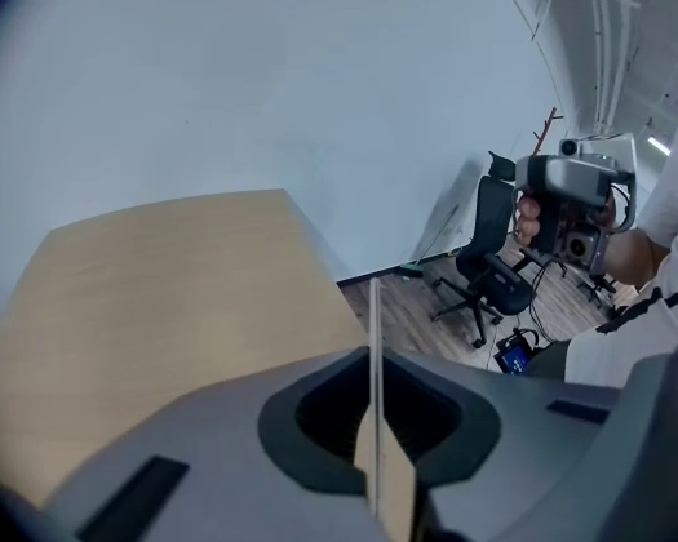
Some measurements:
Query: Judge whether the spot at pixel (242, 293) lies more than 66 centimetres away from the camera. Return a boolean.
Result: False
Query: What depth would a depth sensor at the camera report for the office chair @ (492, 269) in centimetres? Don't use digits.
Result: Eighty-one centimetres
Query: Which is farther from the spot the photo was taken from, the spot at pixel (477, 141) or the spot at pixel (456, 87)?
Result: The spot at pixel (477, 141)
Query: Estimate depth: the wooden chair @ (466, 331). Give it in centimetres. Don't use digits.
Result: Not in frame
